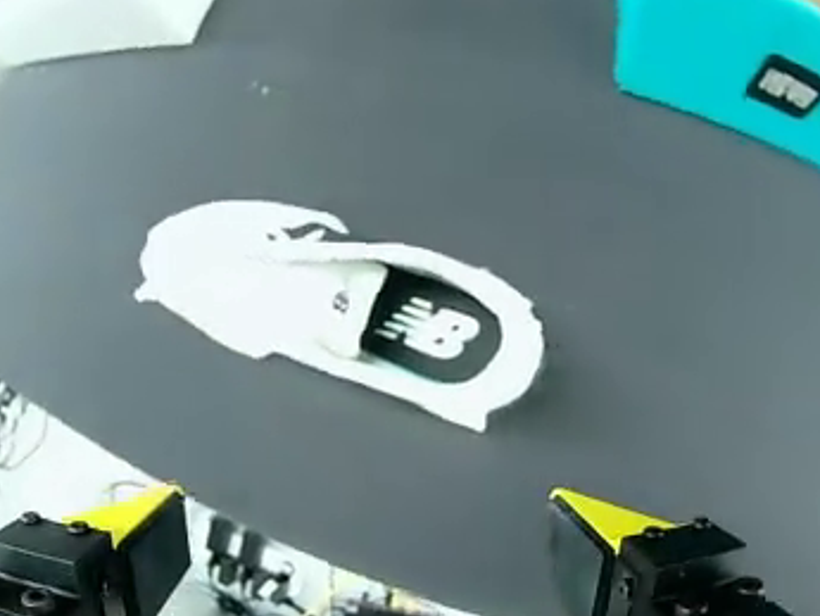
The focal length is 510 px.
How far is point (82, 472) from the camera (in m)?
1.302
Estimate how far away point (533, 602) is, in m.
0.304
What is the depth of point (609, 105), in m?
0.336
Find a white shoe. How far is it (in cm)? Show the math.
Pixel: (400, 319)
Edges: (321, 370), (362, 243)
Apparent size = sqrt((362 - 321)^2 + (370 - 243)^2) = 133 px
Actual size ≈ 7.6 cm
Distance = focal length * actual size / apparent size = 510 * 7.6 / 133 = 29.1 cm
